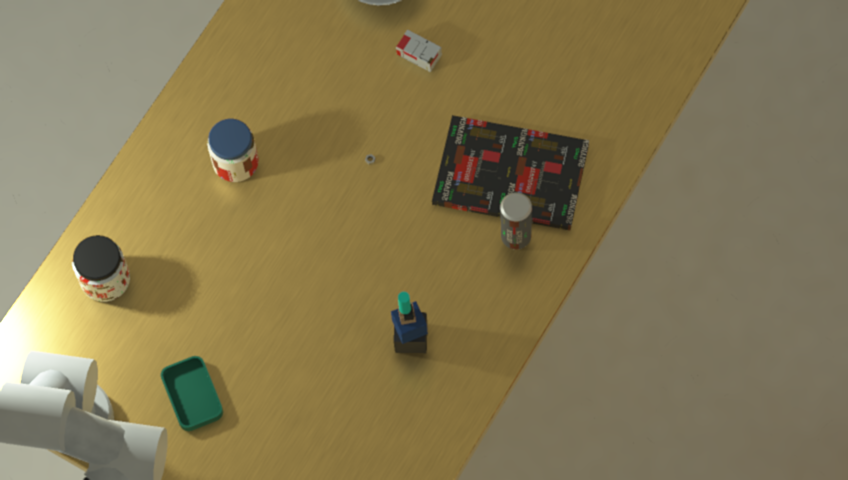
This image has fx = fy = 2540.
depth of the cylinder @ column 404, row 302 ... 419 centimeters.
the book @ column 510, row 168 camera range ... 447 centimeters.
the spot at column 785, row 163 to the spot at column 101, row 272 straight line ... 170 centimeters.
